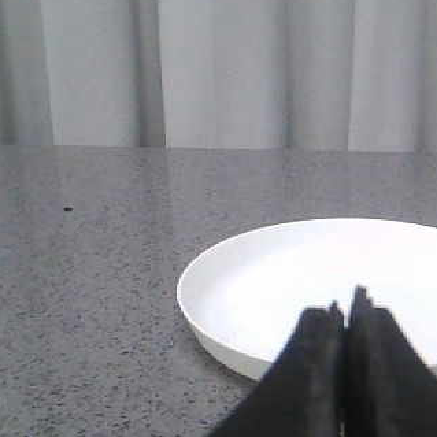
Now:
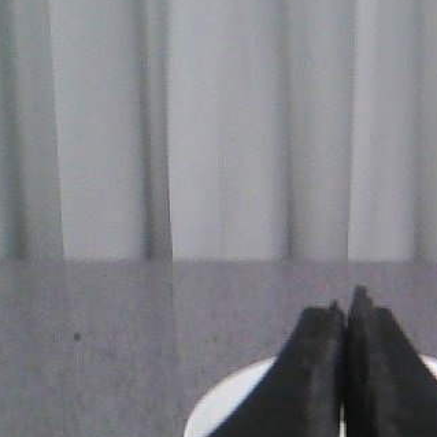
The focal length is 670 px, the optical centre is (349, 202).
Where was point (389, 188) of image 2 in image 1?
[393, 74]
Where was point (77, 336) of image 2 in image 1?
[67, 209]
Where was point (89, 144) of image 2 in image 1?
[76, 21]
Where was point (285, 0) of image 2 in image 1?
out of view
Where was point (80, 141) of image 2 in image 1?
[66, 18]
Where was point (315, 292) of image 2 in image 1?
[315, 178]
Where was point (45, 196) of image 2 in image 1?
[33, 78]
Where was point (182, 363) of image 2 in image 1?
[177, 232]
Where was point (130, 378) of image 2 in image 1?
[123, 244]
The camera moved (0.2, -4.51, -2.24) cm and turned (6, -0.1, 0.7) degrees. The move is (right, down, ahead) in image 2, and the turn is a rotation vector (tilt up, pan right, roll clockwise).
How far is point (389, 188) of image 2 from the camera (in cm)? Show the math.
Same point in image 1: (393, 74)
Lens distortion: small
With the camera's turn undone = (393, 74) rotated by (-6, 0.1, -0.7) degrees = (392, 145)
Disparity in y = 145 - 188 = -43 px
Pixels from centre = 145 - 202 = -57 px
Depth = (focal length * move down - pixels from centre * move ahead) / disparity = (670 * (-4.51) - (-57) * (-2.24)) / (-43) = (-3021.7 - 127.68) / (-43) = -3149.38 / (-43) = 73.2 cm
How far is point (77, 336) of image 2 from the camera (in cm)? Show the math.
Same point in image 1: (67, 209)
Lens distortion: small
With the camera's turn undone = (67, 209) rotated by (-6, 0.1, -0.7) degrees = (67, 283)
Disparity in y = 283 - 336 = -53 px
Pixels from centre = 283 - 202 = 81 px
Depth = (focal length * move down - pixels from centre * move ahead) / disparity = (670 * (-4.51) - 81 * (-2.24)) / (-53) = (-3021.7 - (-181.44)) / (-53) = -2840.26 / (-53) = 53.6 cm
